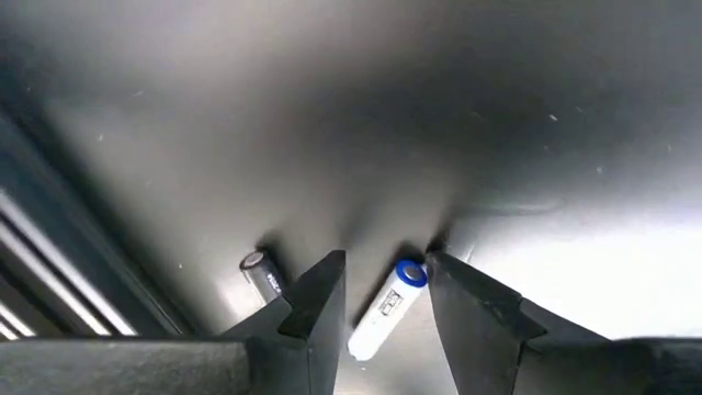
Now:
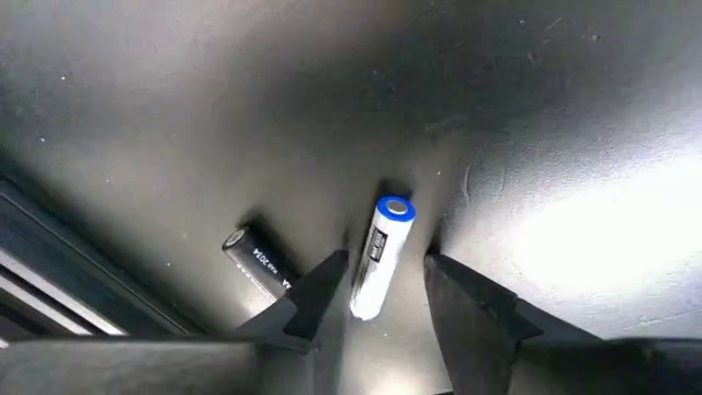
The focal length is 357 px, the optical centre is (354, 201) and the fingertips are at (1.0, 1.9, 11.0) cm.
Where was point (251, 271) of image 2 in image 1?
[262, 291]
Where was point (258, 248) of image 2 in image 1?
[272, 273]
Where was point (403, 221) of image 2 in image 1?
[416, 286]
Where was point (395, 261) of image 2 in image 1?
[400, 317]
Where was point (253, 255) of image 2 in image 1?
[267, 278]
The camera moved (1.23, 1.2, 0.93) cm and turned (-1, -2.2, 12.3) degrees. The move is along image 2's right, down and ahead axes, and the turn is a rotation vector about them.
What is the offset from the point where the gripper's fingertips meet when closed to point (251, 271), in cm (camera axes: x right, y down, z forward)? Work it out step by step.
In image 1: (262, 291)
Lens distortion: small
With the camera's turn undone = (262, 291) rotated by (1, 2.2, -12.3) degrees = (297, 300)
Shift in x = 297 − 251 = 46 px
Pixels from centre = 297 − 354 = -57 px
Depth = (focal length × move right − pixels from centre × move ahead) ÷ shift = (357 × 1.23 − (-57) × 0.93) ÷ 46 = (439.11 − (-53.01)) ÷ 46 = 492.12 ÷ 46 = 10.7 cm
Right of the camera = (x − centre x) × depth ÷ focal length = (251 − 354) × 10.7 ÷ 357 = -3.1 cm
Down from the camera = (y − centre y) × depth ÷ focal length = (271 − 201) × 10.7 ÷ 357 = 2.1 cm
From the fingertips = (right, down, depth) − fingertips = (-3.1, 2.1, 10.7) − (1.0, 1.9, 11.0) = (-4.1, 0.2, -0.3) cm
Between the fingers? maybe
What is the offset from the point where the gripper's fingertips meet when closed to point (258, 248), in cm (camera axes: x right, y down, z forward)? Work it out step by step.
In image 1: (272, 273)
Lens distortion: small
With the camera's turn undone = (272, 273) rotated by (1, 2.2, -12.3) degrees = (303, 280)
Shift in x = 303 − 258 = 45 px
Pixels from centre = 303 − 354 = -51 px
Depth = (focal length × move right − pixels from centre × move ahead) ÷ shift = (357 × 1.23 − (-51) × 0.93) ÷ 45 = (439.11 − (-47.43)) ÷ 45 = 486.54 ÷ 45 = 10.8 cm
Right of the camera = (x − centre x) × depth ÷ focal length = (258 − 354) × 10.8 ÷ 357 = -2.9 cm
Down from the camera = (y − centre y) × depth ÷ focal length = (248 − 201) × 10.8 ÷ 357 = 1.4 cm
From the fingertips = (right, down, depth) − fingertips = (-2.9, 1.4, 10.8) − (1.0, 1.9, 11.0) = (-3.9, -0.5, -0.2) cm
Between the fingers? maybe
